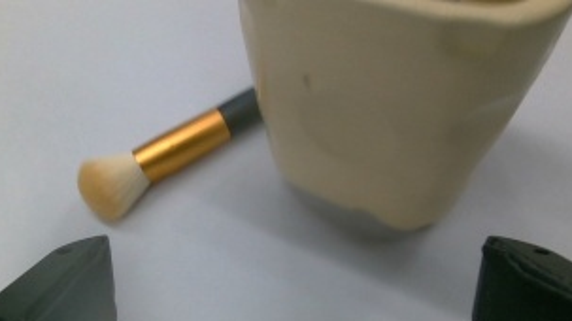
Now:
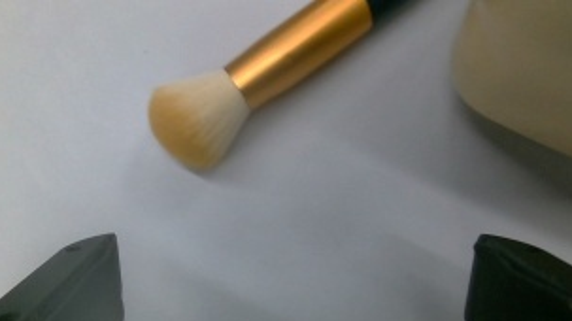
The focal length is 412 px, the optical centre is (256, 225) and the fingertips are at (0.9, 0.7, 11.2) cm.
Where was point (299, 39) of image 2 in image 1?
[182, 137]
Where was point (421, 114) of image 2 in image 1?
[263, 190]
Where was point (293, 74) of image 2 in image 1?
[178, 159]
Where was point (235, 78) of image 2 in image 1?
[137, 156]
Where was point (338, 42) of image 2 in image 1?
[207, 142]
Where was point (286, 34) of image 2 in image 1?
[173, 134]
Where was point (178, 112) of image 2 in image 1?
[95, 173]
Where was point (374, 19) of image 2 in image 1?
[231, 132]
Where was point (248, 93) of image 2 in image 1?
[145, 167]
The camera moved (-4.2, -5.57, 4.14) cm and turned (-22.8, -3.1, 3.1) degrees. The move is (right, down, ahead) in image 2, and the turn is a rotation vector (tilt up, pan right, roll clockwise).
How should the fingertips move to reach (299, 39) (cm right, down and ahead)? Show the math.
Match in image 1: (182, 137)
Lens distortion: small
Without the rotation = (182, 137) rotated by (22.8, 3.1, -3.1) degrees = (183, -55)
Parallax in x = 183 − 299 = -116 px
Pixels from centre = 183 − 256 = -73 px
Depth = (focal length × move right − pixels from centre × move ahead) ÷ parallax = (412 × (-4.2) − (-73) × 4.14) ÷ (-116) = (-1730.4 − (-302.22)) ÷ (-116) = -1428.18 ÷ (-116) = 12.3 cm
Right of the camera = (x − centre x) × depth ÷ focal length = (299 − 256) × 12.3 ÷ 412 = 1.3 cm
Down from the camera = (y − centre y) × depth ÷ focal length = (39 − 225) × 12.3 ÷ 412 = -5.6 cm
Offset = (right, down, depth) − fingertips = (1.3, -5.6, 12.3) − (0.9, 0.7, 11.2) = (0.4, -6.3, 1.1) cm
If I closed now, would that point be between the fingertips? no
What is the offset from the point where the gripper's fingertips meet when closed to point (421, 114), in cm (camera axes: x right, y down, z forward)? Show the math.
Match in image 1: (263, 190)
Lens distortion: small
Without the rotation = (263, 190) rotated by (22.8, 3.1, -3.1) degrees = (281, 8)
Parallax in x = 281 − 421 = -140 px
Pixels from centre = 281 − 256 = 25 px
Depth = (focal length × move right − pixels from centre × move ahead) ÷ parallax = (412 × (-4.2) − 25 × 4.14) ÷ (-140) = (-1730.4 − 103.5) ÷ (-140) = -1833.9 ÷ (-140) = 13.1 cm
Right of the camera = (x − centre x) × depth ÷ focal length = (421 − 256) × 13.1 ÷ 412 = 5.2 cm
Down from the camera = (y − centre y) × depth ÷ focal length = (114 − 225) × 13.1 ÷ 412 = -3.5 cm
Offset = (right, down, depth) − fingertips = (5.2, -3.5, 13.1) − (0.9, 0.7, 11.2) = (4.3, -4.2, 1.9) cm
If I closed now, would that point be between the fingertips? no
